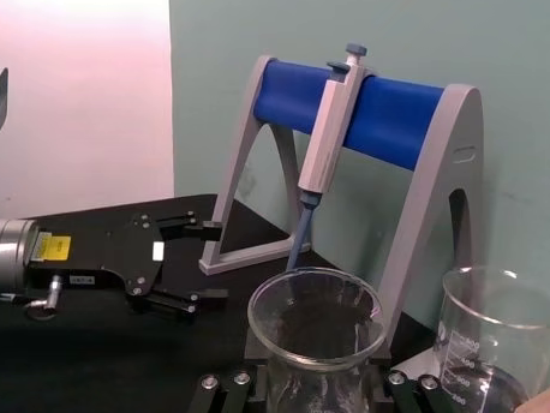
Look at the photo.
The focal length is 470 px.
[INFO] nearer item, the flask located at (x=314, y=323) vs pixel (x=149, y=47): The flask located at (x=314, y=323)
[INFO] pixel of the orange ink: Not in this picture
